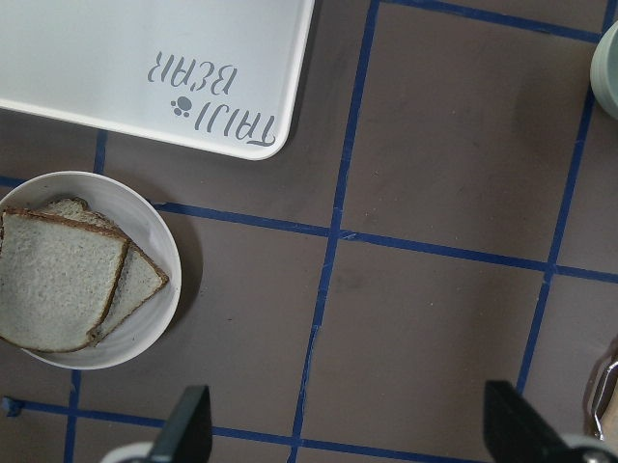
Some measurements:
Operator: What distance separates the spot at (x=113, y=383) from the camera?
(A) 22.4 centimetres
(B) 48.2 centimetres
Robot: B
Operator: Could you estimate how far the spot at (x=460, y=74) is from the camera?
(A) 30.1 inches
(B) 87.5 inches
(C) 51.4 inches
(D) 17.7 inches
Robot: D
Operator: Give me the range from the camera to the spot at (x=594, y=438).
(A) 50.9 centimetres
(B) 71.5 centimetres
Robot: A
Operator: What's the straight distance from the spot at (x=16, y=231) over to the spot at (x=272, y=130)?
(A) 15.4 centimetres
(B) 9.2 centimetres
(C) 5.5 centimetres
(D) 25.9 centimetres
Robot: D
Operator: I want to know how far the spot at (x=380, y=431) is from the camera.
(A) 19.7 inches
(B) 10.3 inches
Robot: A
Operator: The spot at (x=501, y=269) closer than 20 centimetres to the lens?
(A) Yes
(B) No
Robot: B
